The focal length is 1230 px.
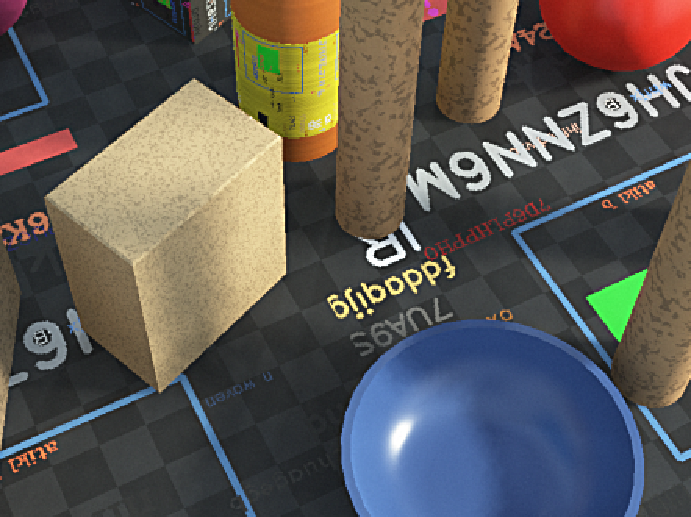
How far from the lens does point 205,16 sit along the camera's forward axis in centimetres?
51.1

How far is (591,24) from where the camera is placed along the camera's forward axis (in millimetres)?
476

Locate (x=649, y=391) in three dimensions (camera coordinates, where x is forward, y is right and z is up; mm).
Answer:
(417, 103, -45)

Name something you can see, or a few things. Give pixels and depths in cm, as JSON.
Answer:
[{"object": "bottle", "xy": [290, 13], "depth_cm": 41.7}, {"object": "bowl", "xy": [493, 459], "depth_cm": 40.9}]

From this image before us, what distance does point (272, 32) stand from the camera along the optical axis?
42.4 centimetres

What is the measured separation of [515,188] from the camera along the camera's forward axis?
0.478 meters

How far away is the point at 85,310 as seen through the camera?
42.0 cm

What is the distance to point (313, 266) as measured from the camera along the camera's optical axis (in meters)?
0.456

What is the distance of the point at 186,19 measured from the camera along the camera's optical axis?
19.97 inches

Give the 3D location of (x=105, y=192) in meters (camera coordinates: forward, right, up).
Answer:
(0.374, -0.073, 0.020)

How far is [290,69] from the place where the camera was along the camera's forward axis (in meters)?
0.439
